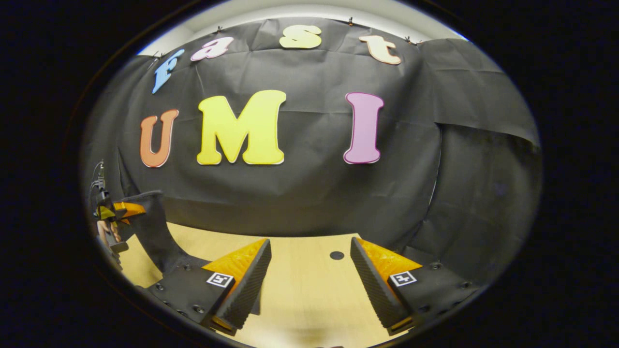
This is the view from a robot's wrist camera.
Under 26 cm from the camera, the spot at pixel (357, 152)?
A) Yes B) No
B

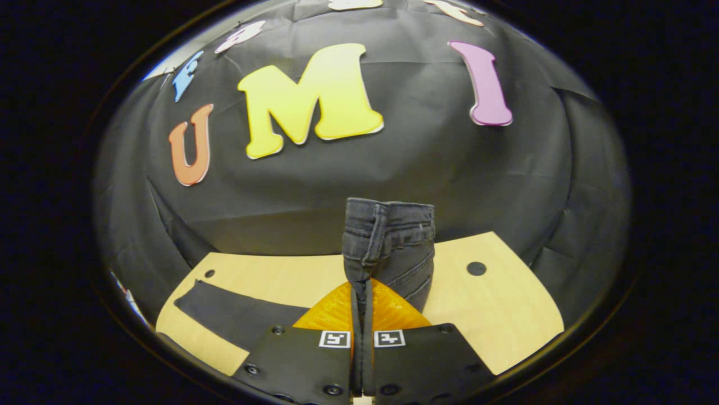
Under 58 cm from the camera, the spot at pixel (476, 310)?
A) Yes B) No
A

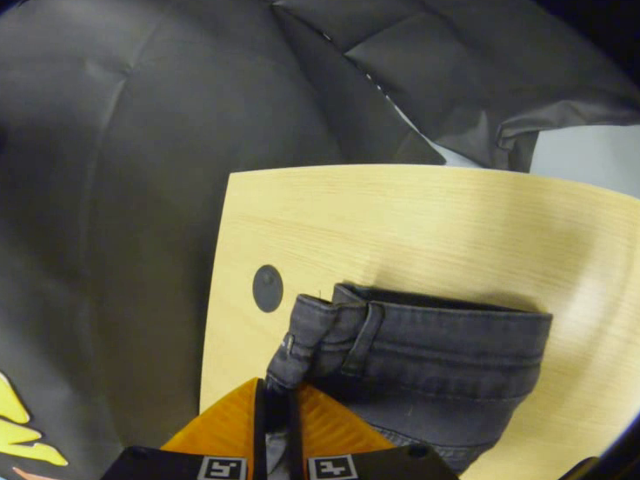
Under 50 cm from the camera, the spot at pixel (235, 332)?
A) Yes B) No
A

